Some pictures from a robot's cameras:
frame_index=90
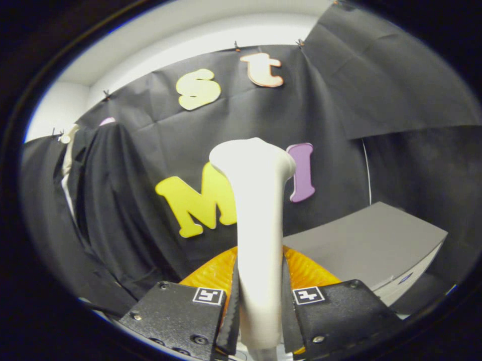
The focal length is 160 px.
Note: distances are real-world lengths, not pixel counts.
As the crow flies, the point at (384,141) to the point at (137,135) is 109 cm.
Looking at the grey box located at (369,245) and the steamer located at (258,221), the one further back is the grey box.
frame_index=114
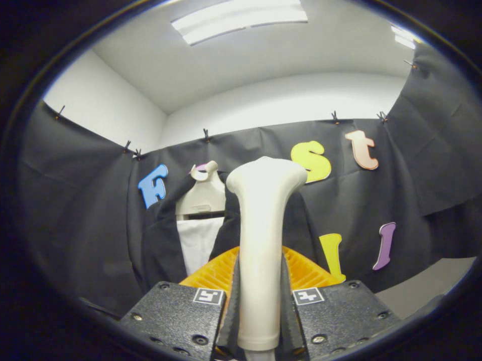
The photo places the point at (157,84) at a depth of 134 cm.
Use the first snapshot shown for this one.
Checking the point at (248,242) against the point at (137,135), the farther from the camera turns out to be the point at (137,135).
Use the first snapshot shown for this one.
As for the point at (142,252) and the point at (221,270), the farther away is the point at (142,252).
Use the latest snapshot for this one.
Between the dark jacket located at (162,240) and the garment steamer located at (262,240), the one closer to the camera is the garment steamer.
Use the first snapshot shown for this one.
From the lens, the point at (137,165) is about 62 cm away.
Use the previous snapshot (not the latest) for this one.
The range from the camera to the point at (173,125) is 63 cm.
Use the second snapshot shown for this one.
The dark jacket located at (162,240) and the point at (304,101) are 153 cm apart.
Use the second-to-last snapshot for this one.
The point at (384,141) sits 44 cm from the camera.
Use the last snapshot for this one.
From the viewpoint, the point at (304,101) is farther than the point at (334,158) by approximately 50 cm.
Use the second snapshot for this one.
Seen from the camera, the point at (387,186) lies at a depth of 58 cm.
